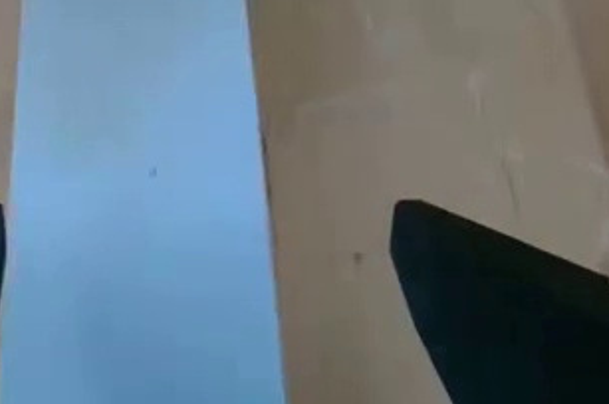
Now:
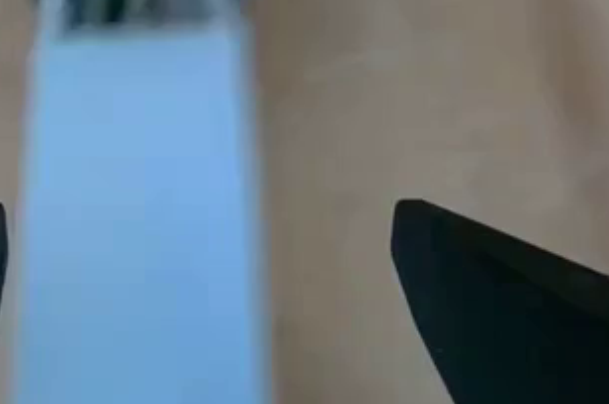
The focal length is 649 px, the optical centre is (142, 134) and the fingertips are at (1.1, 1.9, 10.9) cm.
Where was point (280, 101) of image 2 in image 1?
[279, 131]
